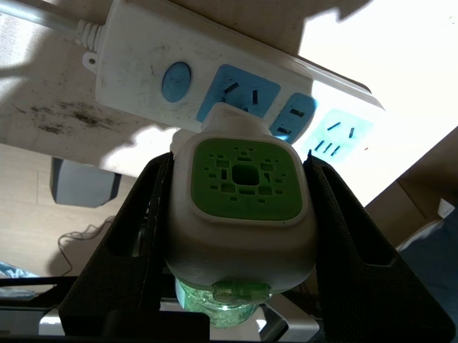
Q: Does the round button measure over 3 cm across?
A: no
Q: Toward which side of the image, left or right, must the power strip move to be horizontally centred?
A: right
